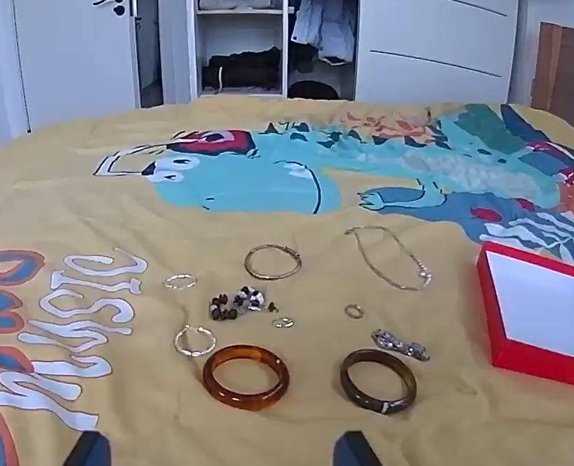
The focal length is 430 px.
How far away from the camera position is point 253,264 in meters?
0.538

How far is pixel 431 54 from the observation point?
5.465ft

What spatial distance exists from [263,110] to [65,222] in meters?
0.795

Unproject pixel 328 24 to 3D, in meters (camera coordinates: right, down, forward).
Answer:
(0.192, -0.860, 1.624)

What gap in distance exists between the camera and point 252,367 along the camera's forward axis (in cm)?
37.2

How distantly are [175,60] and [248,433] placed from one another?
1.791 m

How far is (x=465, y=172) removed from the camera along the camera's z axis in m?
0.900

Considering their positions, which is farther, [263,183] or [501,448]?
[263,183]

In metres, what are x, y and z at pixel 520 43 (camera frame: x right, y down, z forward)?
(1.080, -0.914, 1.647)

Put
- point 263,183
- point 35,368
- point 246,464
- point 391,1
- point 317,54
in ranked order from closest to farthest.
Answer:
point 246,464, point 35,368, point 263,183, point 391,1, point 317,54

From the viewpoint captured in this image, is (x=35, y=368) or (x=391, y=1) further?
(x=391, y=1)

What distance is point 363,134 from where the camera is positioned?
1100mm

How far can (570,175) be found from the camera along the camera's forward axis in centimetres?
89.8

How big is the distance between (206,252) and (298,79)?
178.6 cm

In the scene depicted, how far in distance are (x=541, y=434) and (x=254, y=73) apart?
1.744m

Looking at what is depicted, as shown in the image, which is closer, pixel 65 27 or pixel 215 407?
pixel 215 407

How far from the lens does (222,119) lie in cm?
115.8

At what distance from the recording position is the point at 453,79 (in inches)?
67.77

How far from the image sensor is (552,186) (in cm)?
88.5

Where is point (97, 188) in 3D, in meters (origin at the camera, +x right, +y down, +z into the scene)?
(-0.330, -0.090, 0.717)

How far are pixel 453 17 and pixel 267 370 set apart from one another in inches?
70.11

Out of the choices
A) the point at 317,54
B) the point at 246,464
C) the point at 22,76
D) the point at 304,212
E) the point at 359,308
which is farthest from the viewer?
the point at 22,76

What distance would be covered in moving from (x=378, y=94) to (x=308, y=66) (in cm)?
33.0
